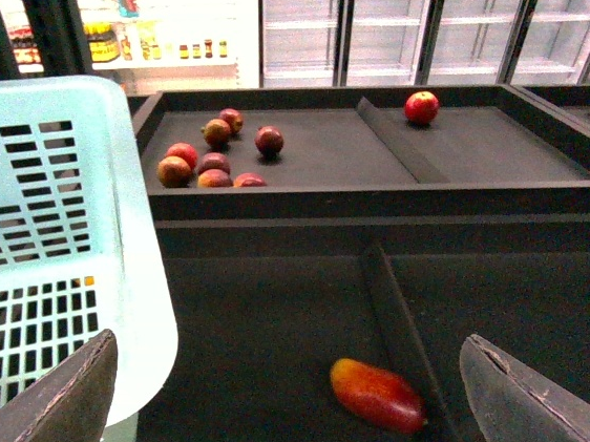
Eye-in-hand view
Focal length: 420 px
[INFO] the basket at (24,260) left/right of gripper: left
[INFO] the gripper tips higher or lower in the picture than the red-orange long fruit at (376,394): higher
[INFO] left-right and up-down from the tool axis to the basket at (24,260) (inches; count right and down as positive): [-10, 6]
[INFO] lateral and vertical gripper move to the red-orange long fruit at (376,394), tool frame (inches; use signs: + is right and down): [5, 12]
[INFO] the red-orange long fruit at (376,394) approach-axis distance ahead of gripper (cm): 26
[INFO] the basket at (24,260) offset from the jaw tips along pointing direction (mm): 288
